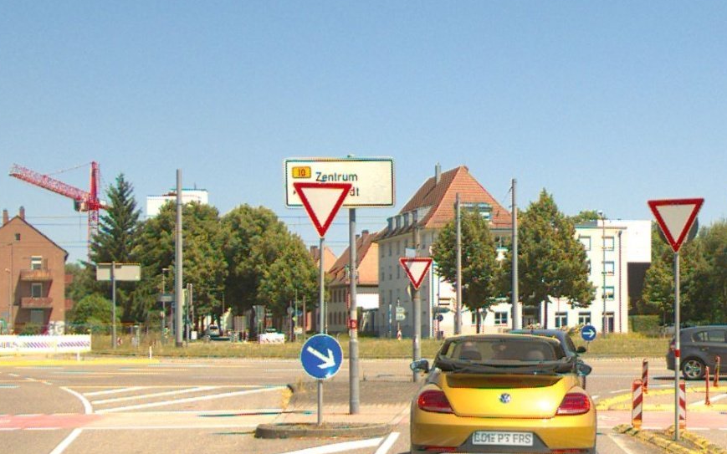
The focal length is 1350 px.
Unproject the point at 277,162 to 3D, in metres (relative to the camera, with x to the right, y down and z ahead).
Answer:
(-1.42, -1.02, 23.02)

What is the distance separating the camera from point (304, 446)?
17.1m

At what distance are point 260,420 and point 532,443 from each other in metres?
10.6

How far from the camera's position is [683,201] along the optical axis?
730 inches

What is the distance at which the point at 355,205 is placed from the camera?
62.1ft

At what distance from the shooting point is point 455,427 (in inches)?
476

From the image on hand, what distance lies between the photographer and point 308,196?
1898cm

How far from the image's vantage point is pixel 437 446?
12.2 metres

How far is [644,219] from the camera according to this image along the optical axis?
18.8 meters

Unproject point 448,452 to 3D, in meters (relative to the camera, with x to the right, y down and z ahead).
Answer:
(0.77, 1.94, 12.15)

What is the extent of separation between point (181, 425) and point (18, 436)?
2518 millimetres

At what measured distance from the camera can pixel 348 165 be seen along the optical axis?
23171 mm

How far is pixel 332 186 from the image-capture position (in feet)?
75.8

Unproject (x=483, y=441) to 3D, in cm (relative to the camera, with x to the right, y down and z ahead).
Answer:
(107, 183, 1203)
